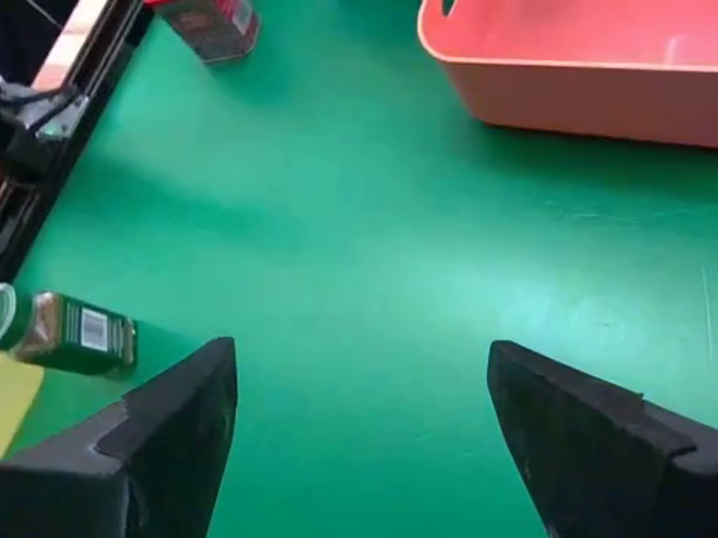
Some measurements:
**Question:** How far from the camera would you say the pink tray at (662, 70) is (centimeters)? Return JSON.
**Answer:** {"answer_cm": 21.0}

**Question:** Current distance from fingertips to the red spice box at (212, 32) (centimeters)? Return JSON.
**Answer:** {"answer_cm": 42.9}

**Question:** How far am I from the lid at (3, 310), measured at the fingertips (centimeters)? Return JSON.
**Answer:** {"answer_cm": 29.3}

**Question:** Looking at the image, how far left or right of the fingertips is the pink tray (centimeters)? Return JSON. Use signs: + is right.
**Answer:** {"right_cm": 14.0}

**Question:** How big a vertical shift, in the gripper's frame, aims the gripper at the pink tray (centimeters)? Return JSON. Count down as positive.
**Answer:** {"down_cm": -6.5}

